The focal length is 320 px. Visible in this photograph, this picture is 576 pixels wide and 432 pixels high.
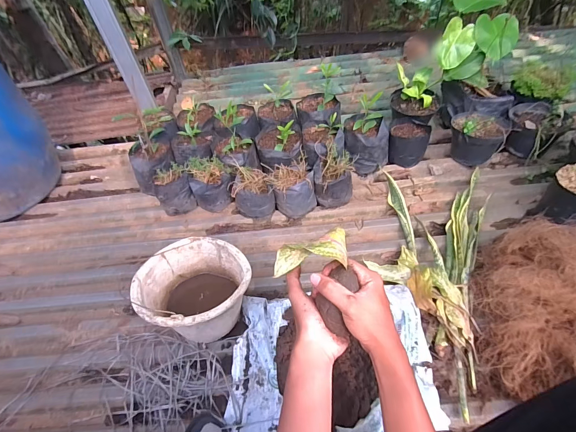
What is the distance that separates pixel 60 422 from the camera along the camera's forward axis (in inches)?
27.28

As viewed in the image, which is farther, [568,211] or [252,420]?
[568,211]

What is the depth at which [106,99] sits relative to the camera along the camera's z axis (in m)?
1.58

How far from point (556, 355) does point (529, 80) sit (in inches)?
34.62

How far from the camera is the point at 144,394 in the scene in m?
0.69

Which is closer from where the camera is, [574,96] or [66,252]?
[66,252]

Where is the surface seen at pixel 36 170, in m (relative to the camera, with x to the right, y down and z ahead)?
(-0.889, -0.160, 1.119)

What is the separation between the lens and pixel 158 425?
25.59 inches

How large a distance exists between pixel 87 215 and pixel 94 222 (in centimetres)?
4.9

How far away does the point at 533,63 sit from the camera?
107.9 centimetres

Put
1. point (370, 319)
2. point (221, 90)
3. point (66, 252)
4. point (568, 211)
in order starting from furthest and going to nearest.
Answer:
point (221, 90)
point (66, 252)
point (568, 211)
point (370, 319)

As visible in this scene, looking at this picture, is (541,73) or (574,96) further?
(574,96)

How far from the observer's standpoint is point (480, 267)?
2.537ft

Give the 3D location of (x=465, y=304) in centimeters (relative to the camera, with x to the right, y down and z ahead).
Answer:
(40.4, 20.2, 72.4)

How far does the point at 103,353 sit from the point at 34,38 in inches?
73.55

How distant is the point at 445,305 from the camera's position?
72.4 centimetres

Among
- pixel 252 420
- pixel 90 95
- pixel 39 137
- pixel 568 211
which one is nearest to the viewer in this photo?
pixel 252 420

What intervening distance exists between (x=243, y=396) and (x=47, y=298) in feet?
2.12

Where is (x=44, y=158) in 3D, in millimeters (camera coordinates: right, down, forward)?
(-875, -208, 1140)

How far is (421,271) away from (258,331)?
41.2cm

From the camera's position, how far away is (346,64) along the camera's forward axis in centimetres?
161.8

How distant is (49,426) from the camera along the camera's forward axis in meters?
0.69

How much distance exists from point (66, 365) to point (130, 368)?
6.95 inches
